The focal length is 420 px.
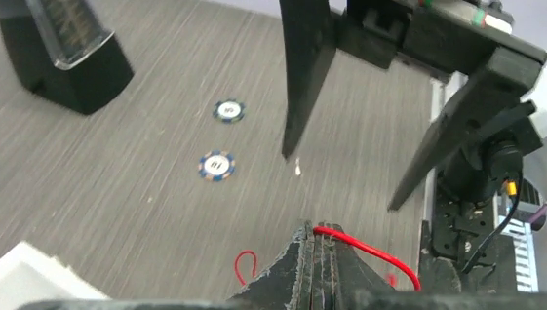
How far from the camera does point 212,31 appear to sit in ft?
2.14

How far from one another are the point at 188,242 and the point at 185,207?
4.2 cm

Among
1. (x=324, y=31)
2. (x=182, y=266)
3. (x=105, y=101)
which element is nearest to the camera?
(x=324, y=31)

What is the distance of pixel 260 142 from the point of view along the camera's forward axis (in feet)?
1.70

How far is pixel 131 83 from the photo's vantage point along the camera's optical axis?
1.885ft

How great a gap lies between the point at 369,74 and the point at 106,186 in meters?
0.38

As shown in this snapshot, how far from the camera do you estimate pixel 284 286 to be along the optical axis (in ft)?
0.28

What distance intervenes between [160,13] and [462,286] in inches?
22.44

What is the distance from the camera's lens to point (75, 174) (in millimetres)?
480

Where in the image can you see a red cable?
[374,251]

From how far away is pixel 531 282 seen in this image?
405 millimetres

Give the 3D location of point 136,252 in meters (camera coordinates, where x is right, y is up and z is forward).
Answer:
(-0.131, -0.095, 0.423)

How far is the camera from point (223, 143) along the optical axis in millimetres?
515

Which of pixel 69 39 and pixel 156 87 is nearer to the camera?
pixel 69 39

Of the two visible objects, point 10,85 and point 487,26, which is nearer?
point 487,26

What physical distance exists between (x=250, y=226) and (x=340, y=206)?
10.2cm

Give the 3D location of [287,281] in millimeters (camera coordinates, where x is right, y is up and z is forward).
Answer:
(3, -27, 89)

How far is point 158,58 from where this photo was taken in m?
0.61
